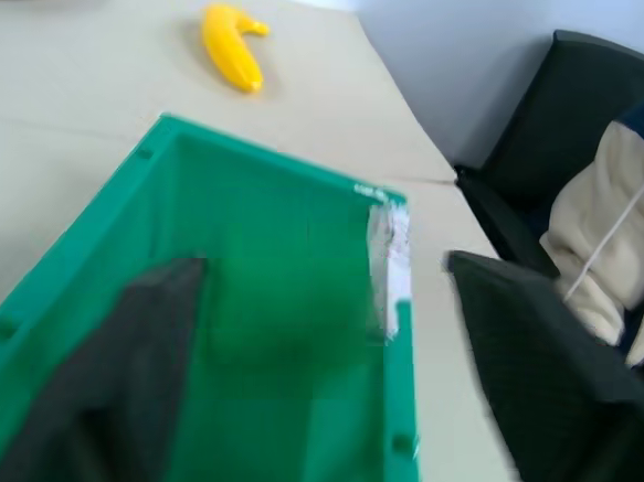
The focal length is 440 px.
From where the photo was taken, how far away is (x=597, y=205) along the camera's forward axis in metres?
0.669

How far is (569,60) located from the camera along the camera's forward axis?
794 millimetres

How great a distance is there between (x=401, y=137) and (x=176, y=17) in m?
0.295

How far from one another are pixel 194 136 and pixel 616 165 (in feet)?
2.244

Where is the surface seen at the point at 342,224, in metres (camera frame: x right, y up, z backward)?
(0.009, 0.007, -0.198)

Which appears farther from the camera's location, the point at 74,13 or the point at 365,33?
the point at 365,33

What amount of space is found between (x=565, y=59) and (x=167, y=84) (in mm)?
729

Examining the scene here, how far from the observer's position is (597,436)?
0.206 feet

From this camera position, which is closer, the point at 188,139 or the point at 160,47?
the point at 188,139

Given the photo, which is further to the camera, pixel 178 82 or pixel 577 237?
pixel 577 237

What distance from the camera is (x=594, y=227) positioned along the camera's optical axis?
0.662m

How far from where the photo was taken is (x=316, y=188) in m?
0.191

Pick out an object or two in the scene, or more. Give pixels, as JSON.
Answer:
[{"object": "white label", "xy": [386, 264]}]

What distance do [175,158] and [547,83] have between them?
83.6 centimetres

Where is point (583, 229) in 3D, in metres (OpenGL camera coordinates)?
(0.401, 0.017, -0.677)

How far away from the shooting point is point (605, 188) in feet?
2.167

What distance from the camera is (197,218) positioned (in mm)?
196

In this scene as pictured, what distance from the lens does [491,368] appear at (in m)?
0.082
